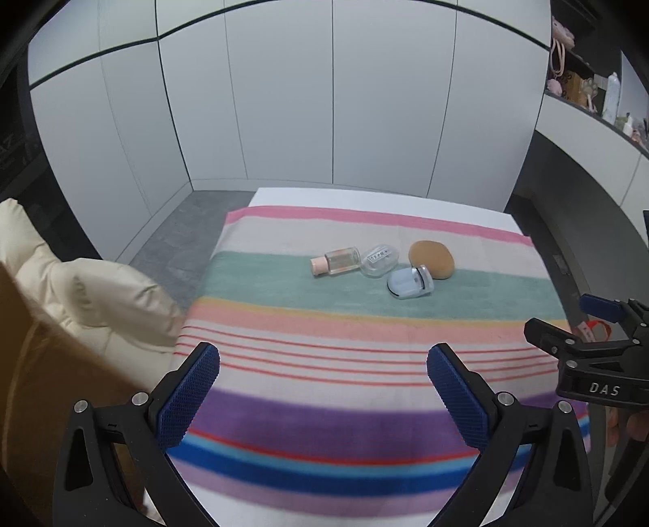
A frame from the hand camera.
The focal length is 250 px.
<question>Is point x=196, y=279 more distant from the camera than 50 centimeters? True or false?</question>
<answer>True.</answer>
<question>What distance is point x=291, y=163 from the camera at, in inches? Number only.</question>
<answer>44.8</answer>
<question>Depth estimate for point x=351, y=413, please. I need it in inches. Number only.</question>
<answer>8.2</answer>
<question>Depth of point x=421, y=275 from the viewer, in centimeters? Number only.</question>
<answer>29.6</answer>
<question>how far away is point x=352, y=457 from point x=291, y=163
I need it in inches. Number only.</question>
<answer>47.5</answer>
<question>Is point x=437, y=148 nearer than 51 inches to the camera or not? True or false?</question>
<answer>True.</answer>
